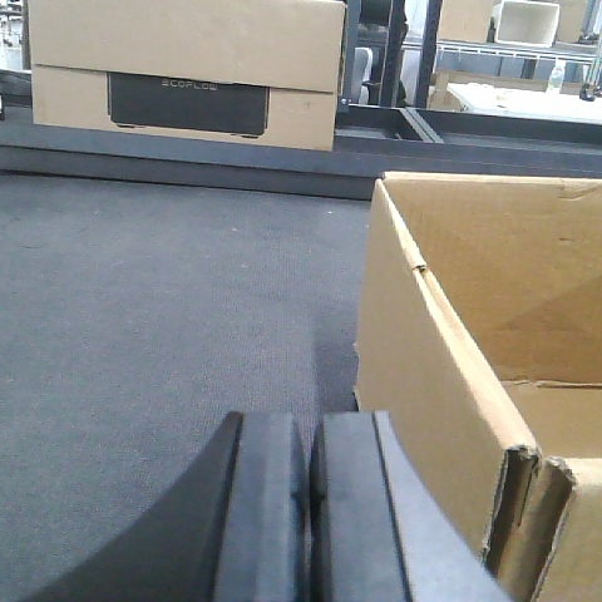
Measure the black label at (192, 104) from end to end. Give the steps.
Real span ≈ 24.6 cm
Opposite edges: (110, 98), (267, 111)
Span in the image = √((267 - 110)² + (111 - 98)²) = 158 px
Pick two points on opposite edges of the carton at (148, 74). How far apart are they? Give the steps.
Real span ≈ 46.6 cm
Opposite edges: (33, 74), (339, 74)
Span in the image = 339 - 33 = 306 px
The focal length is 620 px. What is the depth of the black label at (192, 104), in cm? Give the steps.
Distance from the camera = focal length × real span / span in the image = 620 × 24.6 / 158 = 96.5 cm
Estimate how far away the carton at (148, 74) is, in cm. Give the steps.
Distance from the camera = focal length × real span / span in the image = 620 × 46.6 / 306 = 94.4 cm
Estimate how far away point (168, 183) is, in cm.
102.7
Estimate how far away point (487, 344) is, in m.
0.55
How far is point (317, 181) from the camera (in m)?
1.02
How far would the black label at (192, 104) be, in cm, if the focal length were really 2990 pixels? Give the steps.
Distance from the camera = focal length × real span / span in the image = 2990 × 24.6 / 158 = 465.5 cm
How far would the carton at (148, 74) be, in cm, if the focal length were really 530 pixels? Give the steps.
Distance from the camera = focal length × real span / span in the image = 530 × 46.6 / 306 = 80.7 cm
